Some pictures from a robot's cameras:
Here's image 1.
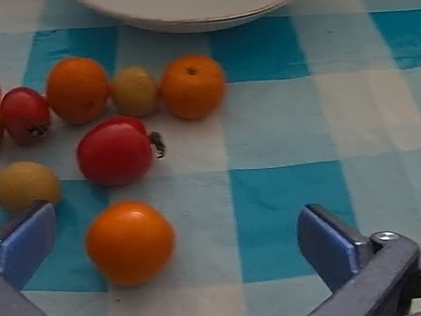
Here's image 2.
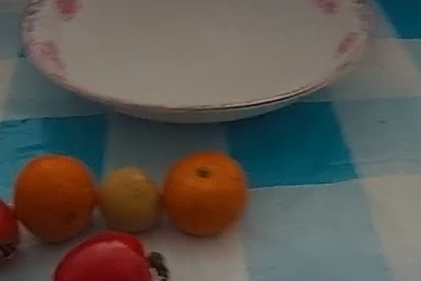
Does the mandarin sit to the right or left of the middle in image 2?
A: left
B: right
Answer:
A
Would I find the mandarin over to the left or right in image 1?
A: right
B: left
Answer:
B
